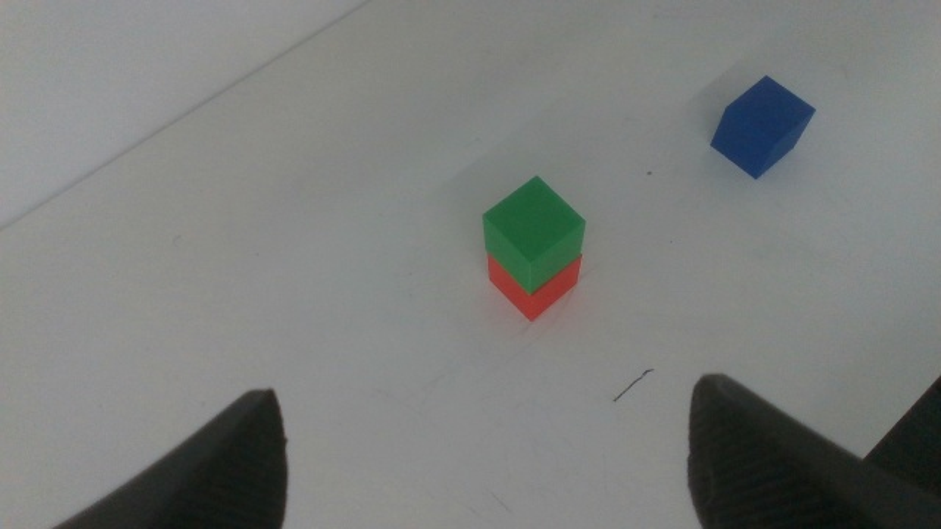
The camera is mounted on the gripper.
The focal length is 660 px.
- need width of the green cube at (534, 227)
- about 6.3 centimeters
- farther from camera: the green cube at (534, 227) or the blue cube at (766, 118)?
- the blue cube
- How much jaw opening does the blue cube at (766, 118) require?
- about 5.9 centimeters
